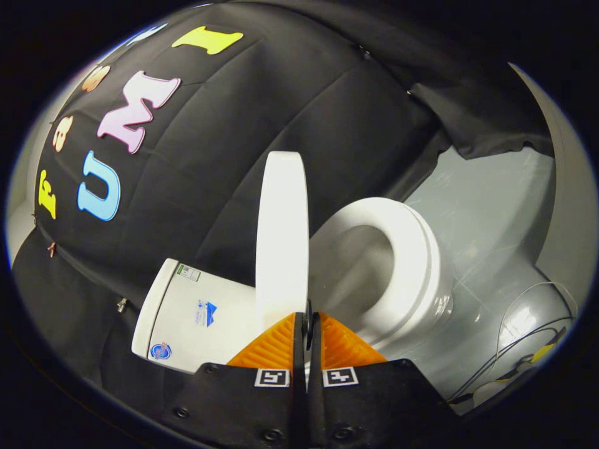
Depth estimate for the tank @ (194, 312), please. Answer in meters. Around 0.429 m
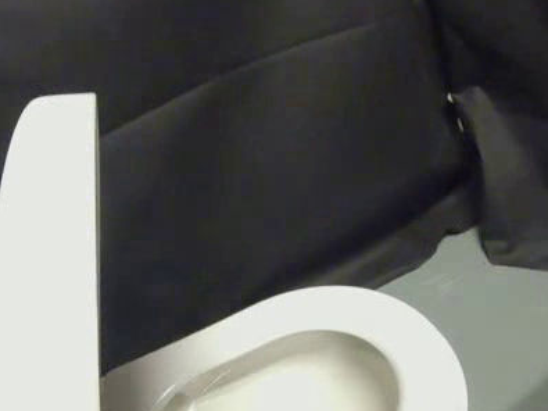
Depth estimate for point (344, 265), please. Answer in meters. Around 1.150 m
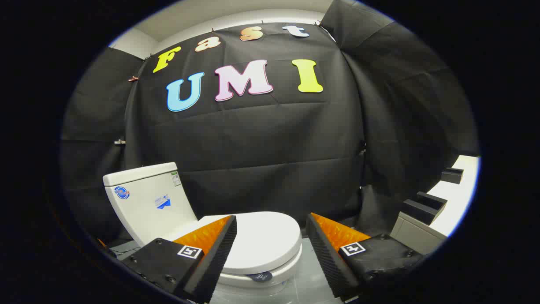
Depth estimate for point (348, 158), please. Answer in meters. Around 0.832 m
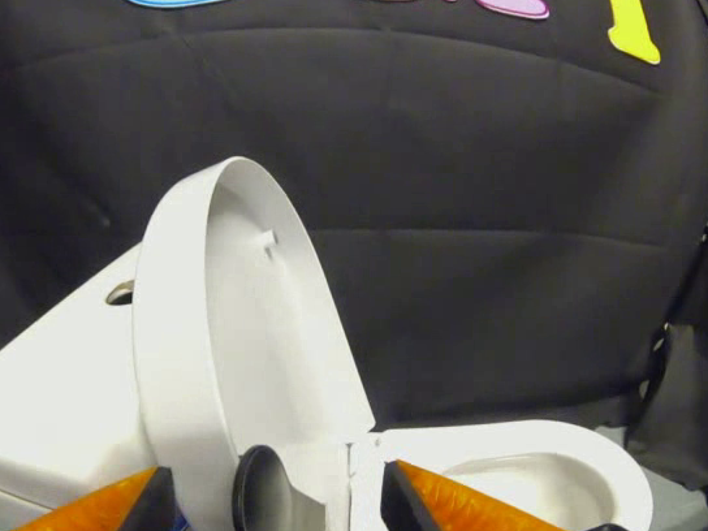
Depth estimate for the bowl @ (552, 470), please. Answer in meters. Around 0.503 m
